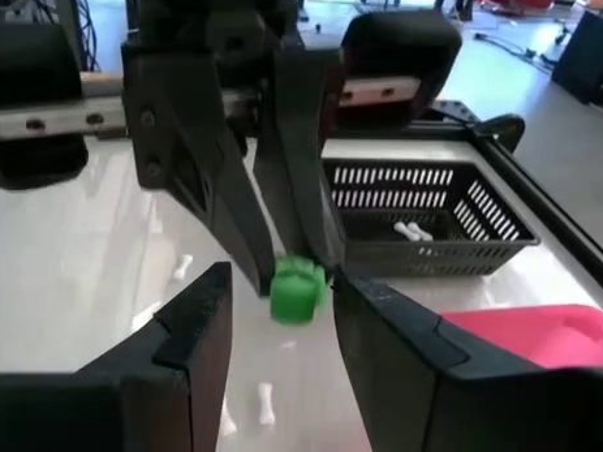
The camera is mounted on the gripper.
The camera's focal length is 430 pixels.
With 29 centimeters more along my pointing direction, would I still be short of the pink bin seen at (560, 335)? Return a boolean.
False

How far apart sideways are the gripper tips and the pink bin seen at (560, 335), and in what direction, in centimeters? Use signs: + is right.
18.0

